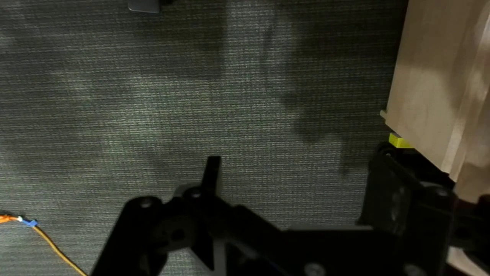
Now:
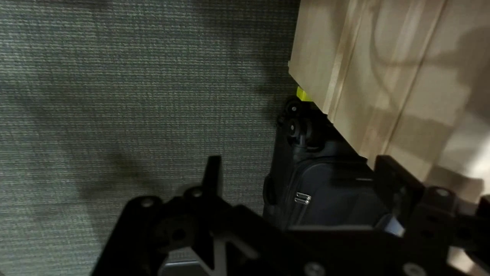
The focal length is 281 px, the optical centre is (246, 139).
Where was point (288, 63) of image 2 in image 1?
[380, 113]
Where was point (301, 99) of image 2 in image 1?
[396, 145]
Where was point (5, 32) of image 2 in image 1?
[142, 103]
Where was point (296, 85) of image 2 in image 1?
[388, 132]
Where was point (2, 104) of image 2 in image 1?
[132, 159]
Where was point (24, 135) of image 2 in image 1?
[145, 184]
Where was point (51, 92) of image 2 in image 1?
[170, 148]
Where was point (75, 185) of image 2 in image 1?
hidden
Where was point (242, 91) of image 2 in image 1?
[334, 140]
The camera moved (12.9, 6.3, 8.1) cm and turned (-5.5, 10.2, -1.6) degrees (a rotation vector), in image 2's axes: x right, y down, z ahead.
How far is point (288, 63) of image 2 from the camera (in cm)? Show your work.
Match in image 1: (380, 113)
Lens distortion: small
Without the rotation = (380, 113) rotated by (5.5, -10.2, 1.6) degrees = (325, 91)
Shift in x = 325 − 288 = 37 px
Pixels from centre = 325 − 246 = 79 px
Depth = (focal length × move right − pixels from centre × move ahead) / shift = (281 × 12.9 − 79 × 8.1) / 37 = (3624.9 − 639.9) / 37 = 2985 / 37 = 80.7 cm
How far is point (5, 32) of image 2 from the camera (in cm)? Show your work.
Match in image 1: (142, 103)
Lens distortion: small
Without the rotation = (142, 103) rotated by (5.5, -10.2, 1.6) degrees = (79, 67)
Shift in x = 79 − 5 = 74 px
Pixels from centre = 79 − 246 = -167 px
Depth = (focal length × move right − pixels from centre × move ahead) / shift = (281 × 12.9 − (-167) × 8.1) / 74 = (3624.9 − (-1352.7)) / 74 = 4977.6 / 74 = 67.3 cm
